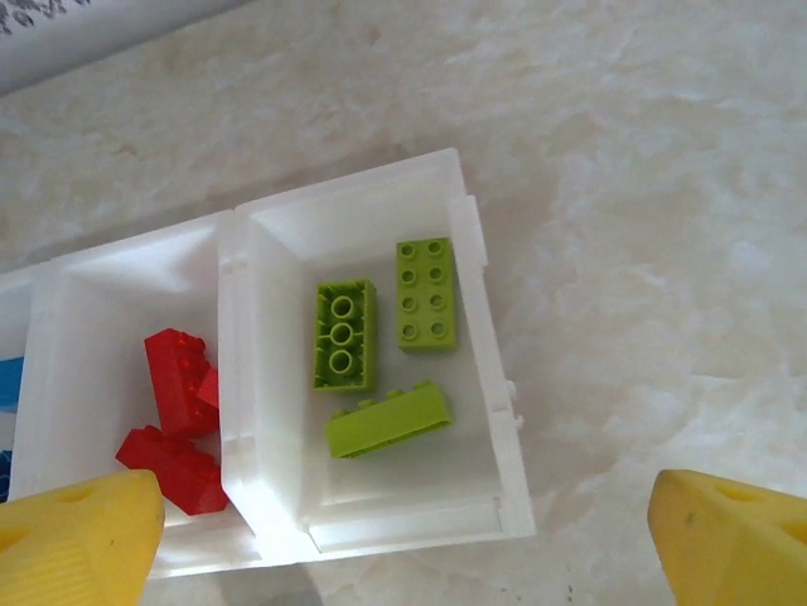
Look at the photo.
Width across the lime green brick at <426, 316>, please.
1. 0.032m
2. 0.140m
3. 0.067m
Answer: 1
Do you know how wide the lime green lego at <391, 422> is?
1. 0.022m
2. 0.046m
Answer: 1
how long is the lime green lego at <391, 422>
1. 0.014m
2. 0.065m
3. 0.039m
4. 0.023m
Answer: 2
If I'm looking through this camera, how far away is the lime green lego at <391, 422>?
1. 0.253m
2. 0.852m
3. 0.464m
Answer: 1
Kindly provide the distance between the lime green brick at <426, 316> and the lime green lego at <391, 422>.
1. 0.168m
2. 0.102m
3. 0.062m
4. 0.038m
Answer: 3
How long is the lime green brick at <426, 316> in actual size?
1. 0.065m
2. 0.141m
3. 0.030m
4. 0.307m
Answer: 1
